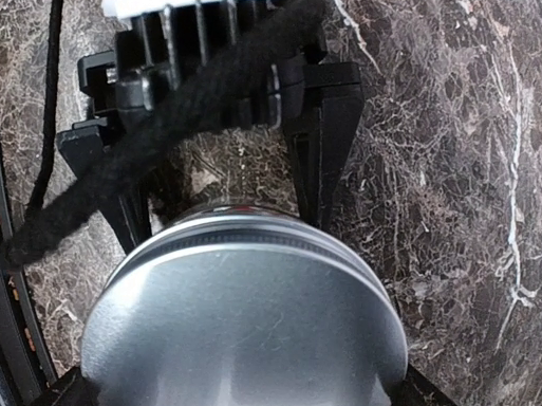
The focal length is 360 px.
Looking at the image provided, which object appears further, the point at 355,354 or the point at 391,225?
the point at 391,225

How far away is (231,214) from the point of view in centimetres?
8.7

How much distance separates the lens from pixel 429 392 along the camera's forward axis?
0.075 m

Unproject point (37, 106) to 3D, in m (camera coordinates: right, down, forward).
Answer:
(-0.142, -0.060, 0.184)

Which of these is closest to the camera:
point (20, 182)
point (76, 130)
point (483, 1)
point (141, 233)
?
point (76, 130)

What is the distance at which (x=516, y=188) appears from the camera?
0.220 m

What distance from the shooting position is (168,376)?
0.076 meters

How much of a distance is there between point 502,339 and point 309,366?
234 millimetres

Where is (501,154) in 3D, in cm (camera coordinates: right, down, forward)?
(16.2, -3.3, 21.7)

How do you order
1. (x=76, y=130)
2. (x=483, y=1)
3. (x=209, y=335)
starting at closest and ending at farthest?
(x=209, y=335), (x=76, y=130), (x=483, y=1)

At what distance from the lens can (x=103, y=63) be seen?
120 mm

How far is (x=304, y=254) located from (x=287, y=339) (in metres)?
0.020

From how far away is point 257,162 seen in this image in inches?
7.89

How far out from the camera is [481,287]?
0.723 feet

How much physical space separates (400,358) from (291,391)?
0.092 ft

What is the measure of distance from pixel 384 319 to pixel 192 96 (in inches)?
2.45

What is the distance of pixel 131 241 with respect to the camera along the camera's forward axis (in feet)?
0.483

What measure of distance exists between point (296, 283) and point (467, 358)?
0.226 meters

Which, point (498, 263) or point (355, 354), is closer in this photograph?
point (355, 354)

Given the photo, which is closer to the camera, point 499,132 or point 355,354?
point 355,354

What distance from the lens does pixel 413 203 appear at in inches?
8.32

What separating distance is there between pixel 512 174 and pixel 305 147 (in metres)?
0.171

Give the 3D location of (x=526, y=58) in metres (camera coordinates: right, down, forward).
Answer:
(0.200, -0.109, 0.218)
